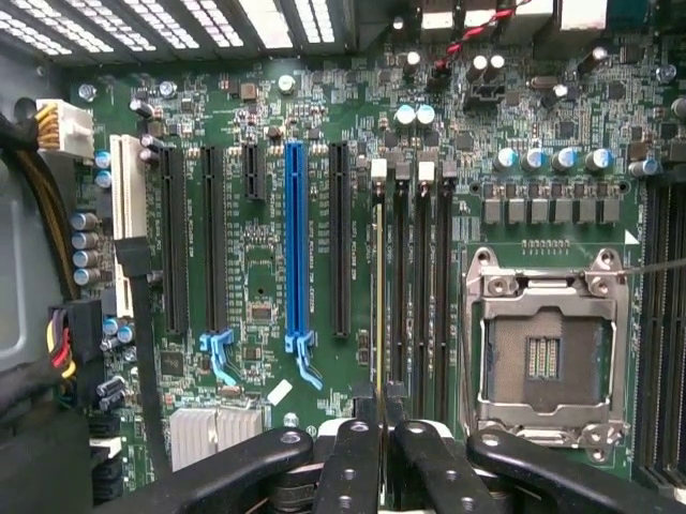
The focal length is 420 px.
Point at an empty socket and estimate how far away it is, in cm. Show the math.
Location: (547, 353)
Edge pixels: (483, 351), (626, 353)
Size in the image = √((626 − 483)² + (353 − 351)²) = 143 px
Physical size ≈ 6.6 cm
Distance = focal length × physical size / size in the image = 420 × 6.6 / 143 = 19.4 cm
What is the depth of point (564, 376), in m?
0.197
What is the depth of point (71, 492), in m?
0.185
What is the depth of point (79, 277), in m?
0.207
